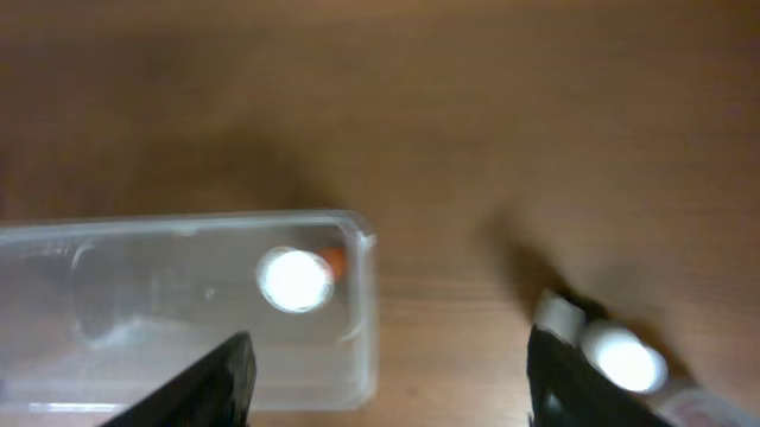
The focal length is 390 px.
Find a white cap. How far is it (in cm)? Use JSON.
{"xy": [293, 273], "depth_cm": 21.6}
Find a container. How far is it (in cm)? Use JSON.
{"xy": [127, 292], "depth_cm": 37.3}
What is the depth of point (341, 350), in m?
0.356
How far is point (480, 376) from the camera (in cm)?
34.6
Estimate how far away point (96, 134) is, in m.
0.379
